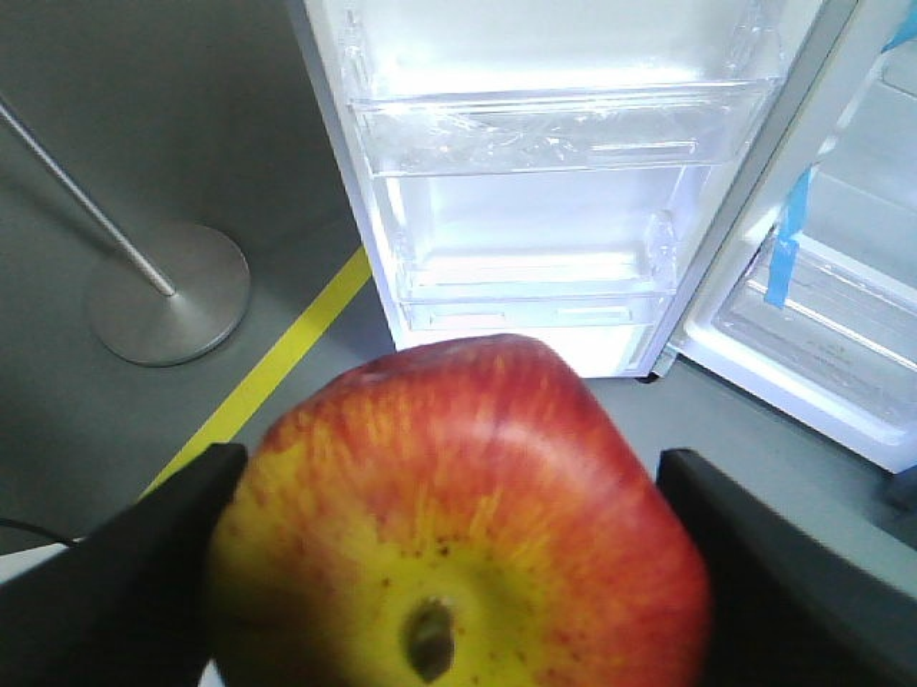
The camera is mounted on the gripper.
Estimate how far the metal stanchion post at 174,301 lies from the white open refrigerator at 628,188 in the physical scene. Around 879 mm.
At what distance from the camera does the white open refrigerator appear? Looks like 666 mm.
